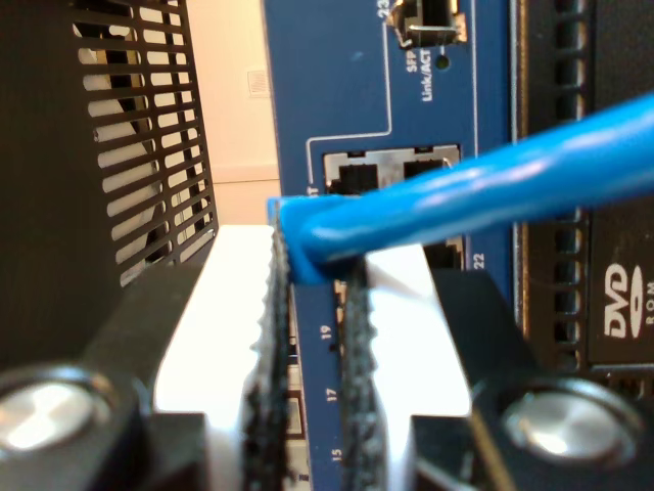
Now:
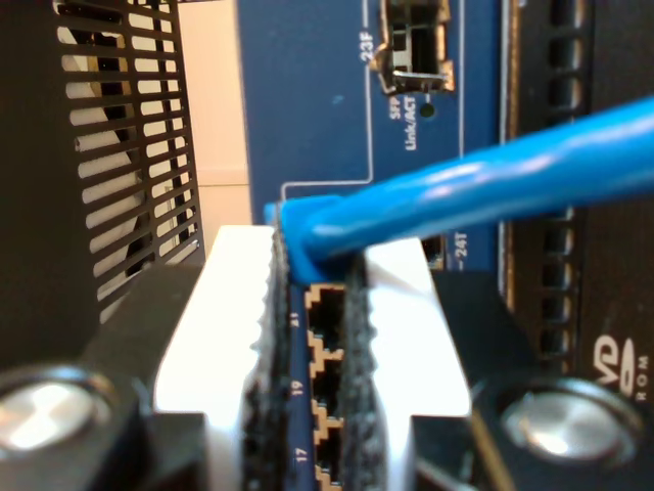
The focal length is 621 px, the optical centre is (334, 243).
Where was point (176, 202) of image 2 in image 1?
[191, 191]
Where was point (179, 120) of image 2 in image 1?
[191, 111]
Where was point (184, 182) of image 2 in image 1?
[198, 172]
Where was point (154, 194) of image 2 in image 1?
[170, 184]
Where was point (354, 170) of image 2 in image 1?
[374, 123]
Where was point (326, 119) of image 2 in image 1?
[346, 75]
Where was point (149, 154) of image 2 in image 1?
[164, 145]
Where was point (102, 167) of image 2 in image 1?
[120, 157]
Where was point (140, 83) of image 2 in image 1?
[153, 75]
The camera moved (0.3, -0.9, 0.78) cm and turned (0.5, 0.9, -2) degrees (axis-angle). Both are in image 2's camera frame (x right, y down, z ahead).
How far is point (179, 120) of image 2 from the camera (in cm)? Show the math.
In image 1: (191, 111)
Lens distortion: small
Without the rotation = (191, 111) rotated by (-0.5, -0.9, 2) degrees = (186, 111)
Disparity in y = 111 - 120 = -9 px, too small to triangulate
Depth by eye ≈ 52.2 cm
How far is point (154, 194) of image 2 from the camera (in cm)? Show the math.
In image 1: (170, 184)
Lens distortion: small
Without the rotation = (170, 184) rotated by (-0.5, -0.9, 2) degrees = (162, 183)
Disparity in y = 183 - 194 = -11 px
Pixels from centre = 183 - 243 = -60 px
Depth = (focal length · move down - pixels from centre · move ahead) / disparity = (621 · (-0.9) - (-60) · 0.78) / (-11) = (-558.9 - (-46.8)) / (-11) = -512.1 / (-11) = 46.6 cm
